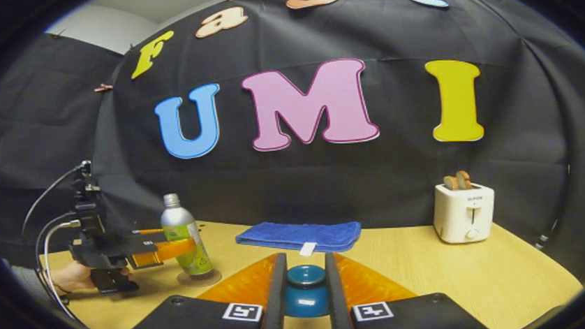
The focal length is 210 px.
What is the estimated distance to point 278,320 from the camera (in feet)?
0.20

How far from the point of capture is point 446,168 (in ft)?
1.38

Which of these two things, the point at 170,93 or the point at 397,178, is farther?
the point at 170,93

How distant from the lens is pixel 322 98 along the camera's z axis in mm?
500

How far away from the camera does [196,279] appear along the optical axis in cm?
33.6

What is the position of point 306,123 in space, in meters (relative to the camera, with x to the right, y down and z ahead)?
(0.036, -0.121, 0.537)

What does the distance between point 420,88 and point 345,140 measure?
0.819ft

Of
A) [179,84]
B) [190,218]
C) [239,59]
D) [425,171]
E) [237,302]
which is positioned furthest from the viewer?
[179,84]

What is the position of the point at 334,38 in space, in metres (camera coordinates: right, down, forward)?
(0.100, -0.380, 0.439)

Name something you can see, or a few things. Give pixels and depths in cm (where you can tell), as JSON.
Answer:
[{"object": "wooden table", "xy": [484, 279]}, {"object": "blue teacup lid", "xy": [307, 297], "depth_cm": 9.9}, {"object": "bottle", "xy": [181, 228], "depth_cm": 30.8}, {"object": "folded blue cloth", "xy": [299, 237], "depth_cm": 54.5}, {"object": "coaster", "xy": [198, 279], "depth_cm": 33.4}, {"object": "white toaster", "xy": [463, 214], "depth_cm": 30.0}]

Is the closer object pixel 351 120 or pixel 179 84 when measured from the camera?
pixel 351 120

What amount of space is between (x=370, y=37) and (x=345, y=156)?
376mm

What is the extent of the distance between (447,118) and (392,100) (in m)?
0.15

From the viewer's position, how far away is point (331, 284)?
0.09 metres

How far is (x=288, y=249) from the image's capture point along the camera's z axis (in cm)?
50.0

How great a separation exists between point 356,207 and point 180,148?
655 mm

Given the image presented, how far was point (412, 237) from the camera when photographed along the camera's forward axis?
1.404 feet

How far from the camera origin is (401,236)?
17.80 inches
